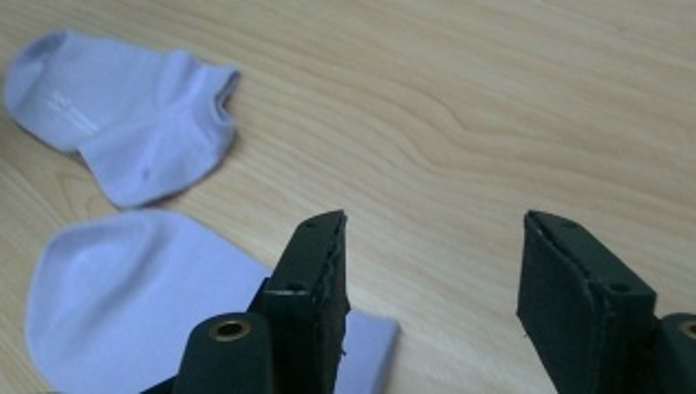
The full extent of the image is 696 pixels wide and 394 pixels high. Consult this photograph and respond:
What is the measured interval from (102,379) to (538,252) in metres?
0.177

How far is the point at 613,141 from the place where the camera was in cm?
19.9

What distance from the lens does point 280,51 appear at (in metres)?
0.287

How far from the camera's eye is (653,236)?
0.560 ft

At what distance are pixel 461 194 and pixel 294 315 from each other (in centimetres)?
14.3

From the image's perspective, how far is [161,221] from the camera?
0.226 metres

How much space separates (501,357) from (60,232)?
0.202 metres

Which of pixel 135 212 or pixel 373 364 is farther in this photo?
pixel 135 212

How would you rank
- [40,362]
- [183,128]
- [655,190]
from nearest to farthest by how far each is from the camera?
[655,190] → [40,362] → [183,128]

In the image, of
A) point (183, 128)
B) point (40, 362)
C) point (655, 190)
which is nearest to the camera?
point (655, 190)

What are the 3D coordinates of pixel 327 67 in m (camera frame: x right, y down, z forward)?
(-0.011, -0.071, 0.269)

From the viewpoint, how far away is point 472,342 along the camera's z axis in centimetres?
16.5

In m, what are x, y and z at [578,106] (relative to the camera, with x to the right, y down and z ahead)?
(0.107, -0.042, 0.215)

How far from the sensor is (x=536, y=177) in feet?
0.648

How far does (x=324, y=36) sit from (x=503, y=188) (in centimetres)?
14.8

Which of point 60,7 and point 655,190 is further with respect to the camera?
point 60,7

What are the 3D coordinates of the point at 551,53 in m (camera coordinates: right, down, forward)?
(0.104, -0.073, 0.238)

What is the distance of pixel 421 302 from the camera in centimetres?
17.8

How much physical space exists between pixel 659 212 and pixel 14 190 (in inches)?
12.18

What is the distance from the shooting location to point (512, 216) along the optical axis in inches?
7.47

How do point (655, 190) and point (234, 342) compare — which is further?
point (655, 190)

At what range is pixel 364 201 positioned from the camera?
0.211m

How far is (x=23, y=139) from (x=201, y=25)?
0.123 meters
